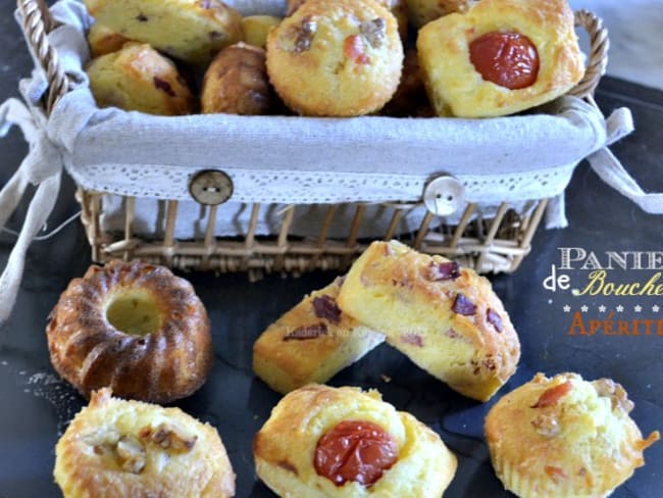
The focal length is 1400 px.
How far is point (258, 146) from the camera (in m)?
0.50
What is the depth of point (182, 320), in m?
0.50
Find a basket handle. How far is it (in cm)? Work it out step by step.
Pixel: (594, 53)
Endpoints: (590, 96), (594, 13)
Apparent size = √((594 − 590)² + (96 − 13)²) = 83 px
Actual size ≈ 3.2 cm
Depth = focal length × actual size / apparent size = 1400 × 3.2 / 83 = 54.0 cm
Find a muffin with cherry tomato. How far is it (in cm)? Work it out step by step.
Pixel: (349, 447)
Endpoints: (255, 437), (455, 461)
Apparent size = √((455 − 255)² + (461 − 437)²) = 201 px
Actual size ≈ 6.7 cm
Depth = focal length × actual size / apparent size = 1400 × 6.7 / 201 = 46.7 cm
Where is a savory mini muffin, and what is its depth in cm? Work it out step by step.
Pixel: (434, 316)
Endpoints: (356, 261), (513, 371)
Apparent size = √((513 − 356)² + (371 − 261)²) = 192 px
Actual size ≈ 6.8 cm
Depth = focal length × actual size / apparent size = 1400 × 6.8 / 192 = 49.6 cm
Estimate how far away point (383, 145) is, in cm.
50.6
